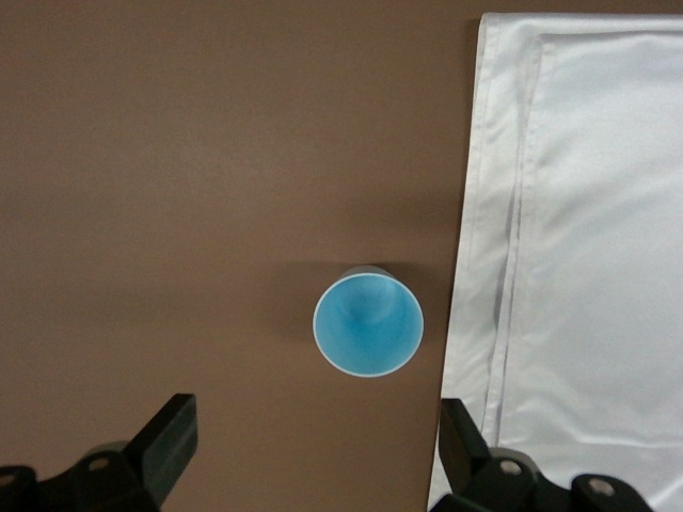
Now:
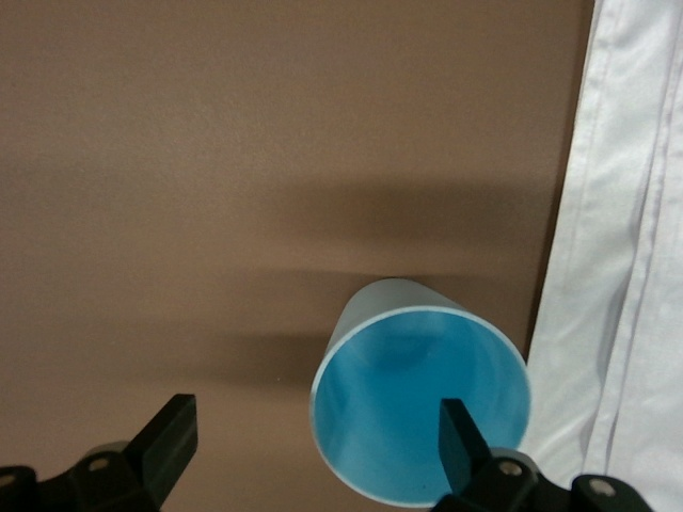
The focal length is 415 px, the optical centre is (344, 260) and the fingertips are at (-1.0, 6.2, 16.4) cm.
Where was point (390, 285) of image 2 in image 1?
[360, 268]
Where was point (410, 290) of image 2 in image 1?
[373, 269]
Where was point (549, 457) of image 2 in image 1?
[467, 374]
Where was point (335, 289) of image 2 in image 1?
[325, 274]
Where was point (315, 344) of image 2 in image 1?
[310, 307]
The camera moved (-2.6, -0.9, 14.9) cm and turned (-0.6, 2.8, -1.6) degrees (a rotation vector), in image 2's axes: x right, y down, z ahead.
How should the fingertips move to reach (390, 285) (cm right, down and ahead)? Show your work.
Match in image 1: (360, 268)
Lens distortion: small
Without the rotation = (360, 268) rotated by (0.6, -2.8, 1.6) degrees = (340, 264)
Parallax in x = 340 − 390 = -50 px
Pixels from centre = 340 − 344 = -4 px
Depth = (focal length × move right − pixels from centre × move ahead) ÷ parallax = (415 × (-2.6) − (-4) × 14.9) ÷ (-50) = (-1079 − (-59.6)) ÷ (-50) = -1019.4 ÷ (-50) = 20.4 cm
Right of the camera = (x − centre x) × depth ÷ focal length = (390 − 344) × 20.4 ÷ 415 = 2.3 cm
Down from the camera = (y − centre y) × depth ÷ focal length = (285 − 260) × 20.4 ÷ 415 = 1.2 cm
Offset = (right, down, depth) − fingertips = (2.3, 1.2, 20.4) − (-1.0, 6.2, 16.4) = (3.3, -5.0, 4.0) cm
Between the fingers? no
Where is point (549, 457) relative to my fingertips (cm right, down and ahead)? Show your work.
Match in image 1: (467, 374)
Lens distortion: small
Without the rotation = (467, 374) rotated by (0.6, -2.8, 1.6) degrees = (442, 371)
Parallax in x = 442 − 549 = -107 px
Pixels from centre = 442 − 344 = 98 px
Depth = (focal length × move right − pixels from centre × move ahead) ÷ parallax = (415 × (-2.6) − 98 × 14.9) ÷ (-107) = (-1079 − 1460.2) ÷ (-107) = -2539.2 ÷ (-107) = 23.7 cm
Right of the camera ≈ 11.8 cm
Down from the camera ≈ 11.4 cm
Offset = (right, down, depth) − fingertips = (11.8, 11.4, 23.7) − (-1.0, 6.2, 16.4) = (12.8, 5.2, 7.3) cm
Between the fingers? no
